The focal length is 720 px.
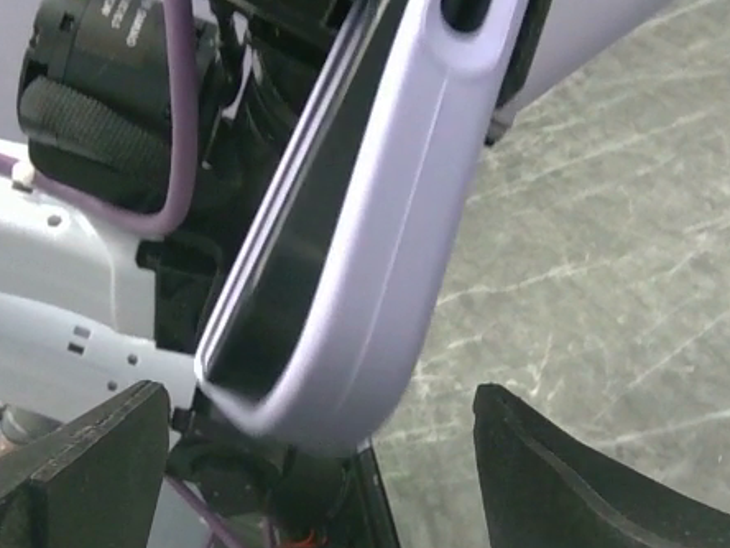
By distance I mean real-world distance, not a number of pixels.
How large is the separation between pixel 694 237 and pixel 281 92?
0.337 m

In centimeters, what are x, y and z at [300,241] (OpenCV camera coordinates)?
(-0.6, -0.3, 6.9)

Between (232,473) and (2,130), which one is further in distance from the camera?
(2,130)

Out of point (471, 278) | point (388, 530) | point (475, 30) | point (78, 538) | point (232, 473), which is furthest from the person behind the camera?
point (471, 278)

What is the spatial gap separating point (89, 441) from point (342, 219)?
0.209ft

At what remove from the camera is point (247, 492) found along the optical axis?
0.397 metres

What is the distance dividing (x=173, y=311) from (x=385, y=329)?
225 mm

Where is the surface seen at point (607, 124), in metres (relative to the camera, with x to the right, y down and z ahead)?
(0.185, -0.114, 0.556)

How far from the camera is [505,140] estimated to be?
0.615 m

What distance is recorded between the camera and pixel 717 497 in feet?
1.154

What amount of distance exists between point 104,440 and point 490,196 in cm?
50.6

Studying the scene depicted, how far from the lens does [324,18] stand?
0.141 metres

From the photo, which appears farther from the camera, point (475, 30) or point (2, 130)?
point (2, 130)

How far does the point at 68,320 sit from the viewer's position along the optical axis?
0.361m

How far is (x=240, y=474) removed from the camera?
38.5 cm

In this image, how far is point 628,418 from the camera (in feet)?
1.323

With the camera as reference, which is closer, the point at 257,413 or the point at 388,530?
the point at 257,413

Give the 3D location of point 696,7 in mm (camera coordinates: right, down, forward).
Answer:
(260, -209, 576)

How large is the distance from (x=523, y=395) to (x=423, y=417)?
0.243 ft

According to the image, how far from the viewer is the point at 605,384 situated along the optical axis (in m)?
0.424

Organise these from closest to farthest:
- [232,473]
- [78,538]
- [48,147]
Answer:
[78,538] → [48,147] → [232,473]

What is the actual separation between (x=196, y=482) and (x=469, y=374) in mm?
197

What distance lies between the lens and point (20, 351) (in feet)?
1.132
